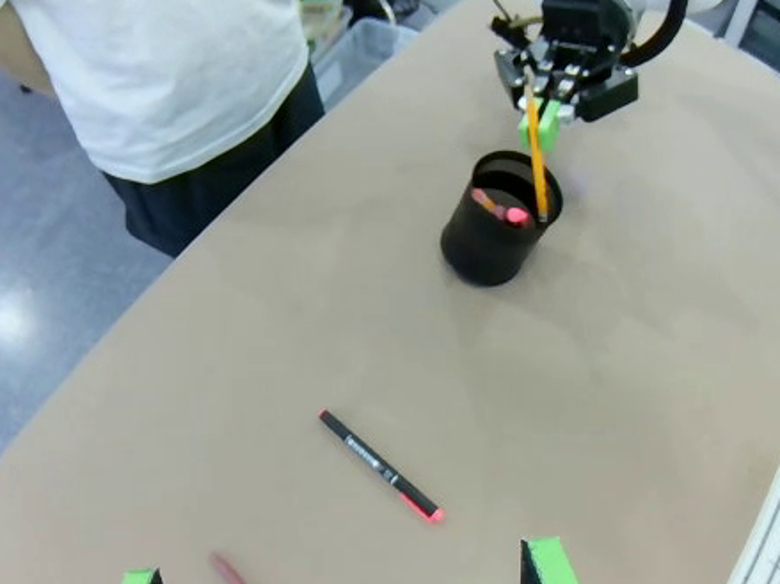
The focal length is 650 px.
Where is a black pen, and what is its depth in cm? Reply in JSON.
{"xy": [370, 457], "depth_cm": 53.2}
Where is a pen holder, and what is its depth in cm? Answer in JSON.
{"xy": [484, 245], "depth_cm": 54.1}
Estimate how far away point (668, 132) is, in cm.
66.3
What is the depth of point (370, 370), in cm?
57.1
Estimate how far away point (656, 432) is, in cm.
53.2
